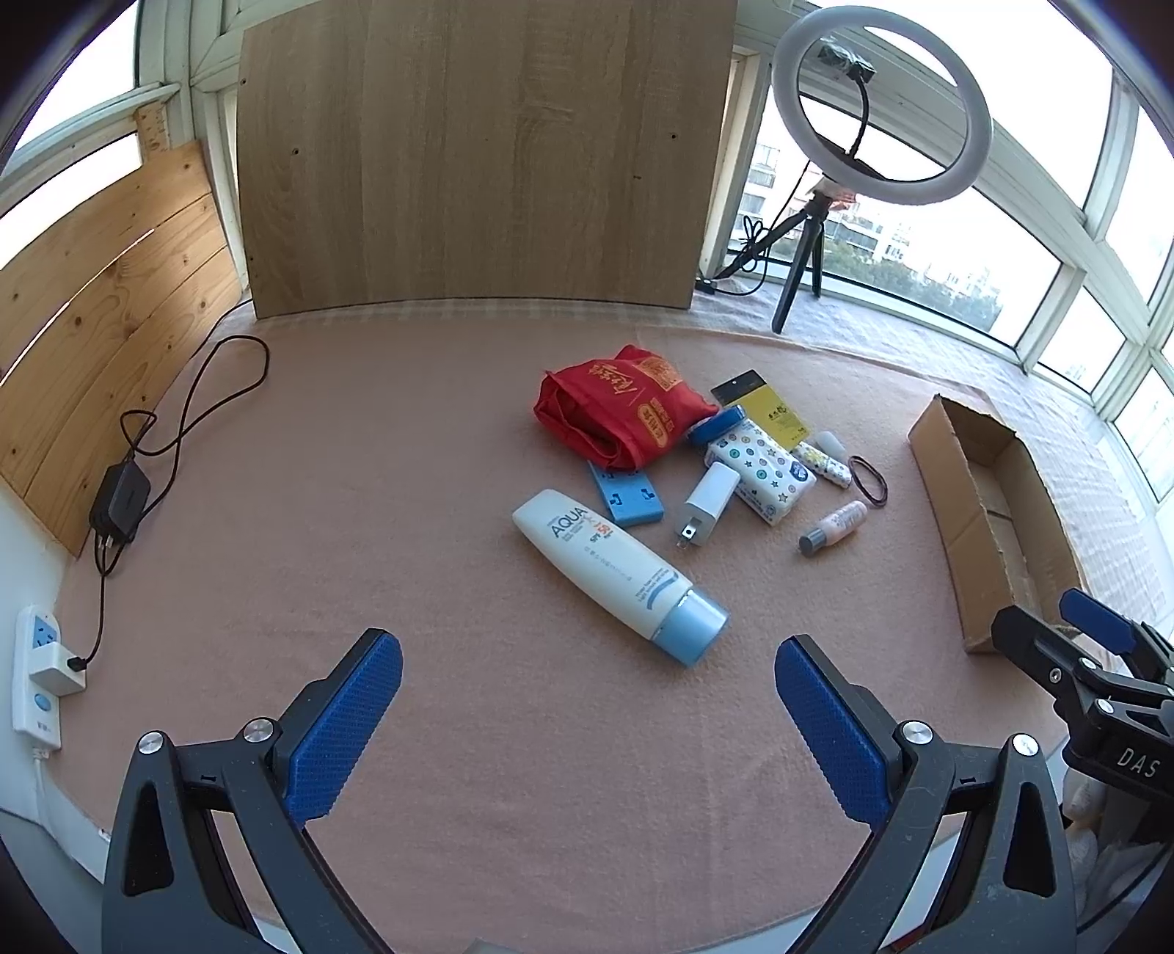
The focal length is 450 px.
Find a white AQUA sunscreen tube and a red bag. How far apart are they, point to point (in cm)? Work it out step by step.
White AQUA sunscreen tube: at (616, 573), depth ≈ 25.4 cm
Red bag: at (624, 412), depth ≈ 31.5 cm
Difference across the image ≈ 10.4 cm
Depth difference = 31.5 - 25.4 = 6.1 cm
Total distance = √(difference across the image² + depth difference²) = √(10.4² + 6.1²) = 12.1 cm
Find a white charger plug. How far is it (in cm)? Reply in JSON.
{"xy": [707, 503], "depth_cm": 28.1}
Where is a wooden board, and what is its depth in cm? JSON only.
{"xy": [476, 155], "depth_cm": 35.5}
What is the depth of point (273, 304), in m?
0.426
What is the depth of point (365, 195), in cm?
36.3
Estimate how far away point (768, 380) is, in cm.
42.9
